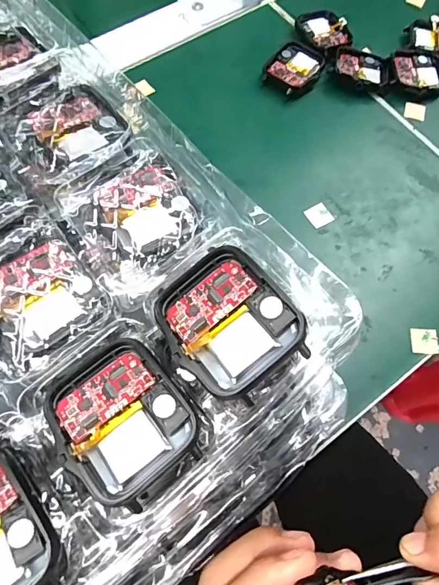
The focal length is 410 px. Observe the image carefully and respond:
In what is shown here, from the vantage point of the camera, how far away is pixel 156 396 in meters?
0.13

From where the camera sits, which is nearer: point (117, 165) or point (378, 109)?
point (117, 165)

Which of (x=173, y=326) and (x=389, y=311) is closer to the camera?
(x=173, y=326)

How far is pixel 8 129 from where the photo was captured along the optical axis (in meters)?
0.17

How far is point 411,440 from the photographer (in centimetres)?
92.2

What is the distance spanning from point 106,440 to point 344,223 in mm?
212

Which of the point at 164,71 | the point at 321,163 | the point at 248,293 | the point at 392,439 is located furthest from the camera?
the point at 392,439

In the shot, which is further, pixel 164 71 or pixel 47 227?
pixel 164 71

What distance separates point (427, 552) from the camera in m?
0.16

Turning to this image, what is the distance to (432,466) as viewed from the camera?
91.4cm

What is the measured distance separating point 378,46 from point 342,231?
185mm

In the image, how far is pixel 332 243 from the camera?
0.885ft

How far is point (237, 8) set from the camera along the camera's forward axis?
0.34 meters

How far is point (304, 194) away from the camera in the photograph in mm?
284

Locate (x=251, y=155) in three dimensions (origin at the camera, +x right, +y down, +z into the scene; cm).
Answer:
(2.3, -9.8, 29.3)

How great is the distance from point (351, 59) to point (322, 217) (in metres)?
0.14

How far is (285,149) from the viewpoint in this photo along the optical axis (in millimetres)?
296

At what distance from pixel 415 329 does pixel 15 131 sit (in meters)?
0.24

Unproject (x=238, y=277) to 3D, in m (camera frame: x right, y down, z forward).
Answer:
(0.006, -0.005, 0.136)

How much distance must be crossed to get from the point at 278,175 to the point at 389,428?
32.36 inches

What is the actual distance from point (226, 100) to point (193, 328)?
0.24m

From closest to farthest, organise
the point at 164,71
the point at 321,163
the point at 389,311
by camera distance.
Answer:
the point at 389,311, the point at 321,163, the point at 164,71

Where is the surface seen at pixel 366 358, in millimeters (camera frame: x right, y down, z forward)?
(87, 39, 244)
